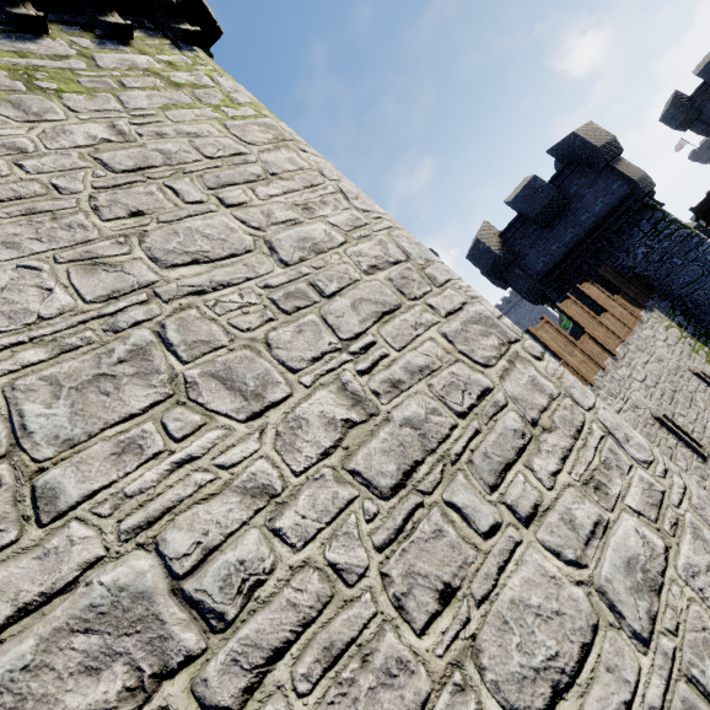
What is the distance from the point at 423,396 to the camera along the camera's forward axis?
3095mm

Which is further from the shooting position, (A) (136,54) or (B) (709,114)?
(B) (709,114)

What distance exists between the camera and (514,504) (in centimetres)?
280

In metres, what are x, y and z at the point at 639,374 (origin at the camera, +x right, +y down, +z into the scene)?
(8.26, 0.53, 11.77)

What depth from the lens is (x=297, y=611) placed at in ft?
6.57

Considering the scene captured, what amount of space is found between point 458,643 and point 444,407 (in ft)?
4.83

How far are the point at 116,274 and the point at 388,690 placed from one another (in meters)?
3.04

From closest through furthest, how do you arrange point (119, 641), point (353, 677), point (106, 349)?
point (119, 641)
point (353, 677)
point (106, 349)

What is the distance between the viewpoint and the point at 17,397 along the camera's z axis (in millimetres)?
2119

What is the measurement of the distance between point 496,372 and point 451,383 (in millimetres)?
538

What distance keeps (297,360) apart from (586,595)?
7.90 ft

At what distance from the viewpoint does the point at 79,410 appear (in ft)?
7.18

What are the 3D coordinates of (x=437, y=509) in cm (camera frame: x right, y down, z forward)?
(53, 99, 258)

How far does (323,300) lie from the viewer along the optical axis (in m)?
3.36

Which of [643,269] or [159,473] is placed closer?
[159,473]

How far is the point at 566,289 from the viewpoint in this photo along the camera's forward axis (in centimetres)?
1684

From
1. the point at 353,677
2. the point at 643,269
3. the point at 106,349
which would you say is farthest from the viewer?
the point at 643,269

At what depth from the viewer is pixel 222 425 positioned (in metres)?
2.42

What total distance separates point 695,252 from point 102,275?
63.2ft

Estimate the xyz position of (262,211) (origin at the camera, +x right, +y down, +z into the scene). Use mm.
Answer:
(-918, -1414, 3796)

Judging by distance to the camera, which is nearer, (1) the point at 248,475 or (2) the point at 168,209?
(1) the point at 248,475

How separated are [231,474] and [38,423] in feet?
3.50

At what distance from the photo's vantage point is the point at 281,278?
335cm
